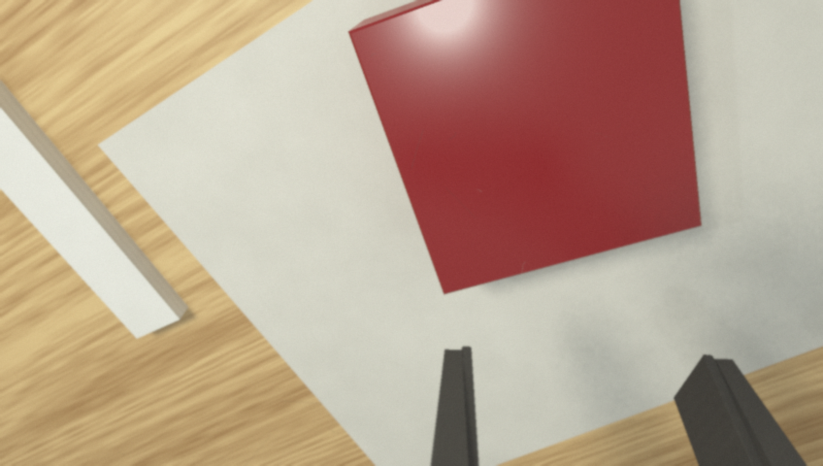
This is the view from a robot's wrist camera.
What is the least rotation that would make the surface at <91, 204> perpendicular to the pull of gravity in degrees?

90

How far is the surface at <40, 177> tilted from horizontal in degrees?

0

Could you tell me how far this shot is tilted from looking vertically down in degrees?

27

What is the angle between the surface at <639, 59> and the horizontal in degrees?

0

